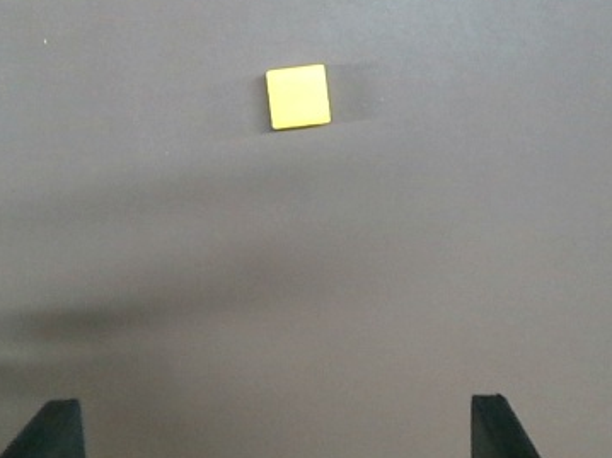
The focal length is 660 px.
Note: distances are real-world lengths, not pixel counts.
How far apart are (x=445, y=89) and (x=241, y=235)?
23.6cm

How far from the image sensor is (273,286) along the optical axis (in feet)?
2.12

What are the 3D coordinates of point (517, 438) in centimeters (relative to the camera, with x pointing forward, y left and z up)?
(13.0, -4.1, -4.0)

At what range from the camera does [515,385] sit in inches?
26.11

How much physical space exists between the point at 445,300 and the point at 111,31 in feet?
1.32

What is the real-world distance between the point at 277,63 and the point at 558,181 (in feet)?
0.94

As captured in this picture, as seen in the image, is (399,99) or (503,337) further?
(503,337)

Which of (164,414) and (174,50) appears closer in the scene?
(174,50)

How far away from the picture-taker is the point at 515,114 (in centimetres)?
60.1

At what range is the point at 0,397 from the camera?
679 millimetres

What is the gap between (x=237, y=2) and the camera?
22.94 inches

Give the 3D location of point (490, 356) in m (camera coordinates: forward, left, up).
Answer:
(0.657, -0.181, -0.124)

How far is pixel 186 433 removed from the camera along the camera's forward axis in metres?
0.68

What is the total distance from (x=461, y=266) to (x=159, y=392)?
1.056 feet

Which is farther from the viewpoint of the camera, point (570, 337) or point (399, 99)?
point (570, 337)

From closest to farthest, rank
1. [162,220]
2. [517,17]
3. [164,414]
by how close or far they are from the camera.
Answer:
1. [517,17]
2. [162,220]
3. [164,414]

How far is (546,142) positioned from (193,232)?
0.34 metres

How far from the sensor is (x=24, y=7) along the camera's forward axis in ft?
1.93

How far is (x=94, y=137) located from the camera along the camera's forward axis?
61.5 centimetres

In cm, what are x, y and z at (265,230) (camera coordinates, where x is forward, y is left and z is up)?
(63.2, 3.9, -0.1)

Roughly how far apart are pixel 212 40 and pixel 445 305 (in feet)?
1.10

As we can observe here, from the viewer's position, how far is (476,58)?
1.934 ft

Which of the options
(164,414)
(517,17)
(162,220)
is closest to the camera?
(517,17)
